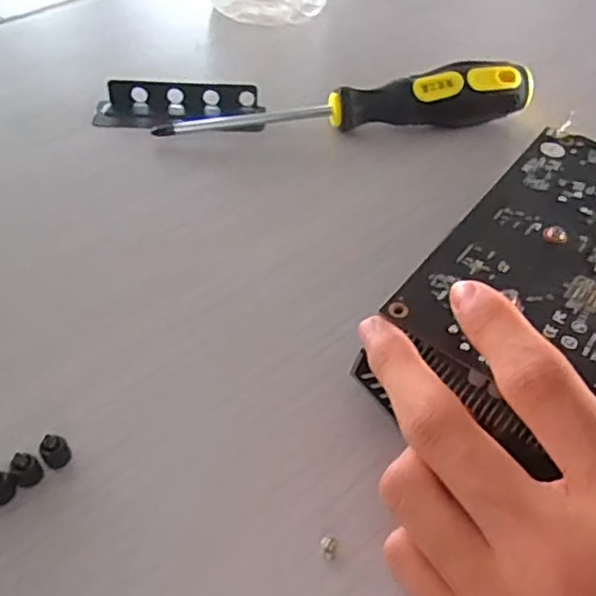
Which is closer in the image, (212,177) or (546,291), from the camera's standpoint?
(546,291)

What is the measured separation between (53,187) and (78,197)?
0.050ft

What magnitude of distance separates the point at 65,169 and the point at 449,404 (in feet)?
0.779

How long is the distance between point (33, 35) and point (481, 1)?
1.030 ft

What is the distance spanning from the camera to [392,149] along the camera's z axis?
0.343m

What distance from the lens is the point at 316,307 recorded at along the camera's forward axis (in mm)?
268

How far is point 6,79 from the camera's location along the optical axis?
1.238 ft

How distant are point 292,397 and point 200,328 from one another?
0.050 m

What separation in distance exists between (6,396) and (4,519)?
4.8cm

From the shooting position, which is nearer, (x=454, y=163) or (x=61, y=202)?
(x=61, y=202)

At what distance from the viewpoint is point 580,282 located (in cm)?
23.1

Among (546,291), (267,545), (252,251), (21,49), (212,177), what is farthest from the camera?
(21,49)

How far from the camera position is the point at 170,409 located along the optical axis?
0.231 m

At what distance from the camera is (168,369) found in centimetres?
24.2

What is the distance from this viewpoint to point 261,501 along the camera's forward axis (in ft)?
0.689

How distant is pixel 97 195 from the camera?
1.020 feet

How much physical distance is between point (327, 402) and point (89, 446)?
0.285 ft

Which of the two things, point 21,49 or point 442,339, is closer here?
point 442,339

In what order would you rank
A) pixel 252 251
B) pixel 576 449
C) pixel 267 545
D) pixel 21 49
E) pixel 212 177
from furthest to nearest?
pixel 21 49 → pixel 212 177 → pixel 252 251 → pixel 267 545 → pixel 576 449

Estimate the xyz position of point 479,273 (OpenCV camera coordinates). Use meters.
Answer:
(0.066, -0.009, 0.234)

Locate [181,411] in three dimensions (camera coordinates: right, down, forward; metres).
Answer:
(-0.043, 0.042, 0.231)

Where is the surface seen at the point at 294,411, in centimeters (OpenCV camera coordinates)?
(-0.1, 4.2, 23.3)

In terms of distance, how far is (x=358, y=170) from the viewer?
332 millimetres
